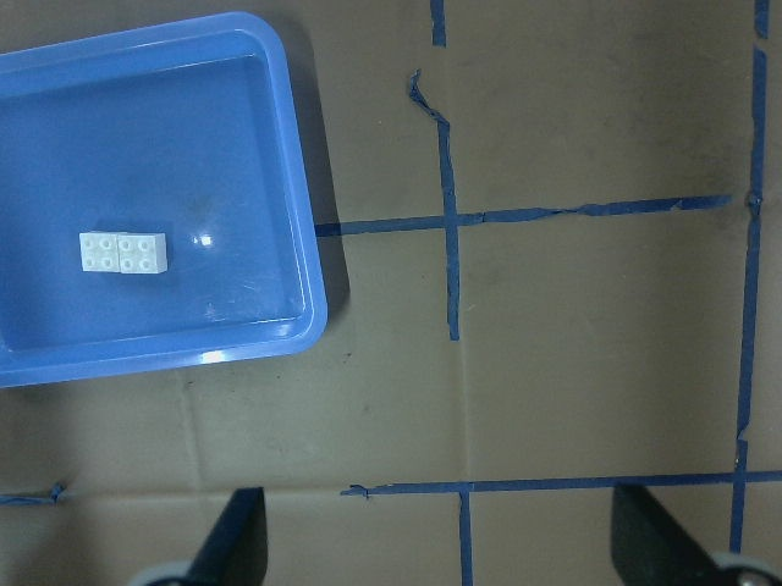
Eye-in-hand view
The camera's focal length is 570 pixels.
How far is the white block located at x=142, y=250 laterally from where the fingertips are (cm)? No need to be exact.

In the left-right direction, the white block located at x=142, y=250 is displaced from the claw by 22 cm left.

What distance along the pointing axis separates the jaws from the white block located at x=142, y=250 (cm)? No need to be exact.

The white block located at x=142, y=250 lies ahead of the gripper tips, along the gripper axis, by 32 cm.

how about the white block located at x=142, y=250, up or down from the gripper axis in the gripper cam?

To aim directly at the white block located at x=142, y=250, the end effector must shift, in its own camera frame, up.

